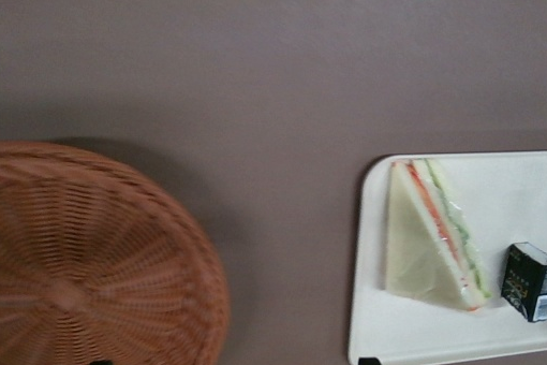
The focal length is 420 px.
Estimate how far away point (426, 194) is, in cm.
39.7
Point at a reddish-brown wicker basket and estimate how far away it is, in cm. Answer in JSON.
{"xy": [75, 265], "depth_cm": 37.8}
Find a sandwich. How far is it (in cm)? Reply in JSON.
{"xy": [432, 260], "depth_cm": 38.6}
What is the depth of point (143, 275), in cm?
39.4
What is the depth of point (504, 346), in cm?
53.9
